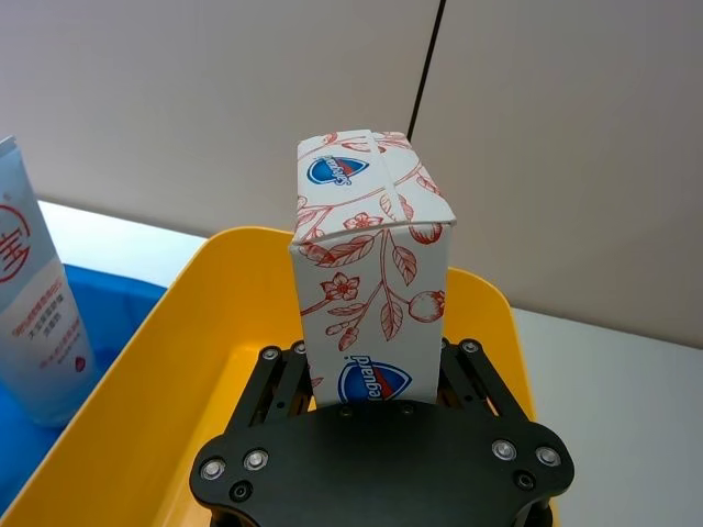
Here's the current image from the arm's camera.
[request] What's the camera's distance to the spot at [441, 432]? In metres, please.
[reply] It's about 0.108 metres away.
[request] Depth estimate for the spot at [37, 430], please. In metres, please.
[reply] About 0.273 metres.
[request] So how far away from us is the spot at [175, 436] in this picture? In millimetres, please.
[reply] Close to 253 millimetres.
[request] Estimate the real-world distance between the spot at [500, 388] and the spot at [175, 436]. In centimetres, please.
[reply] The distance is about 20.2 centimetres.
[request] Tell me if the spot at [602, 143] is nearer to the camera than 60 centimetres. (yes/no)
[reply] Yes.
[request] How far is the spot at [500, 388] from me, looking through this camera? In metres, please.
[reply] Looks like 0.135 metres.
